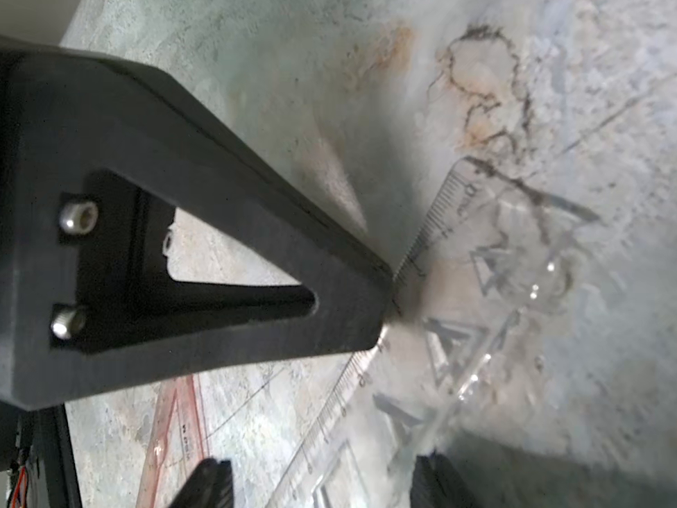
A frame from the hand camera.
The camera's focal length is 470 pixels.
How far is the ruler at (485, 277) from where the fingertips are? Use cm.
Something like 5.1 cm.
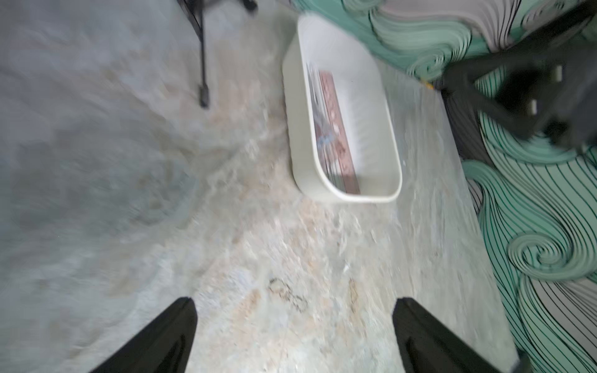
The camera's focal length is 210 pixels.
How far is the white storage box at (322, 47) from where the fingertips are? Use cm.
Something like 35.3 cm.
